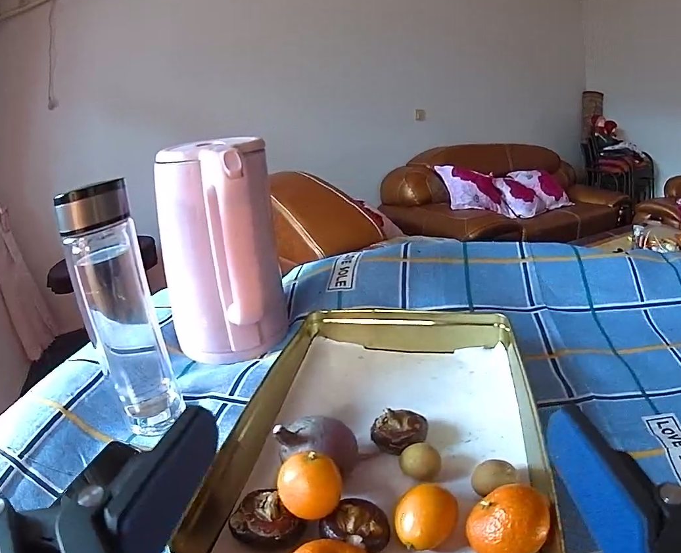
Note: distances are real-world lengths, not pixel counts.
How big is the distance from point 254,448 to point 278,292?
216 mm

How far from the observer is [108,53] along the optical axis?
70.93 inches

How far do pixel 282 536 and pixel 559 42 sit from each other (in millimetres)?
4759

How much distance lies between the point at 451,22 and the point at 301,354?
333.5 cm

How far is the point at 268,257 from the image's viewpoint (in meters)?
0.43

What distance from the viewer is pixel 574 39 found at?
11.245 feet

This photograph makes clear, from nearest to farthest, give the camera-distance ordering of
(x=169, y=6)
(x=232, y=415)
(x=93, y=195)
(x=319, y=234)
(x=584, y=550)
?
(x=584, y=550)
(x=93, y=195)
(x=232, y=415)
(x=319, y=234)
(x=169, y=6)

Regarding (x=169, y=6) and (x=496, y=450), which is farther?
(x=169, y=6)

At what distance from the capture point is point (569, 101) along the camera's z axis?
3.58m

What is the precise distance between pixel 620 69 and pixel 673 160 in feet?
3.90

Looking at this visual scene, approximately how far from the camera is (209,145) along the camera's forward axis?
1.214 feet

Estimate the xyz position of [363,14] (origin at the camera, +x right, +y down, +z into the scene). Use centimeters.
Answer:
(11.9, -187.3, 243.1)

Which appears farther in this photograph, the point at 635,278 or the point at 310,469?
the point at 635,278

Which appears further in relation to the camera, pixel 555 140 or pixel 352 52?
pixel 555 140

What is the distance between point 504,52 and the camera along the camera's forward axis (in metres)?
3.05

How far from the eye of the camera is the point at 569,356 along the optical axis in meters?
0.35

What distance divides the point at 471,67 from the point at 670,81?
229.4cm

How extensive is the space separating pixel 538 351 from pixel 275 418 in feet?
0.88

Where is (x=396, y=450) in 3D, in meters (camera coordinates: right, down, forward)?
(0.037, 0.121, 0.259)

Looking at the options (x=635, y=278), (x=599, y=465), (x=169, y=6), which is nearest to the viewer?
(x=599, y=465)

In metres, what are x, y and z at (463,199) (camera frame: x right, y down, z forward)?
(0.771, -0.491, 2.429)

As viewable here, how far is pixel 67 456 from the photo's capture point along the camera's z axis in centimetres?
26.5

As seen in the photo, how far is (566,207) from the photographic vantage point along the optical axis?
272.3 centimetres
